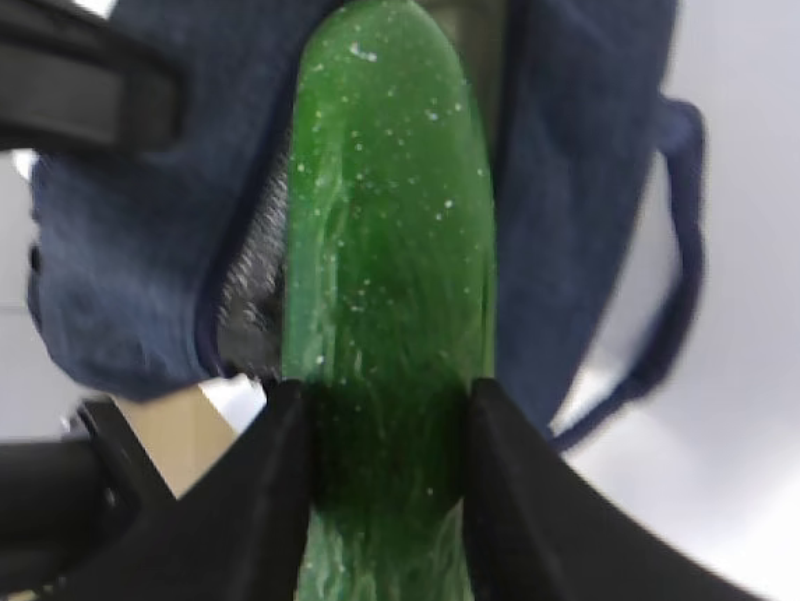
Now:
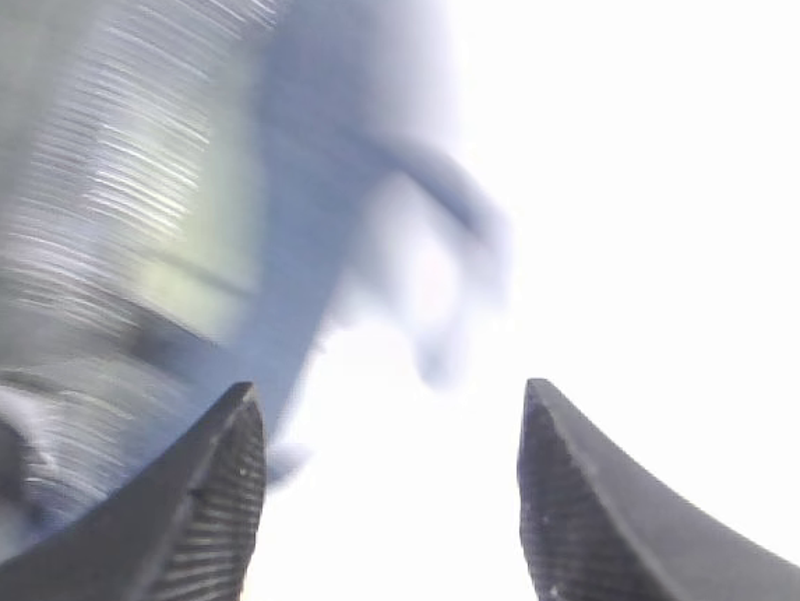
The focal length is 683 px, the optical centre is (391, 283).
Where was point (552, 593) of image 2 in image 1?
on the gripper
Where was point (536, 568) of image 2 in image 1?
on the gripper
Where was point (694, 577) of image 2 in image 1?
on the gripper
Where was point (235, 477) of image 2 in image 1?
on the gripper
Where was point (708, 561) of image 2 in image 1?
on the gripper
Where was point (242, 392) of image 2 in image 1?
on the gripper
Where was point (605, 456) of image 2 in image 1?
on the gripper
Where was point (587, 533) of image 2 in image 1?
on the gripper
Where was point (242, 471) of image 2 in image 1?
on the gripper
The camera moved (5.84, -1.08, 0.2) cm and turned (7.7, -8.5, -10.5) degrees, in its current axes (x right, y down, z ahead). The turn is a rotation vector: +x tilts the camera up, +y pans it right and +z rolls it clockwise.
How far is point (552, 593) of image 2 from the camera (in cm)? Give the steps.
Match in image 1: it moves with the camera, so can't triangulate
Depth: about 9.8 cm
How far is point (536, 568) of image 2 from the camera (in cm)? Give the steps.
Match in image 1: it moves with the camera, so can't triangulate
Depth: about 10.5 cm
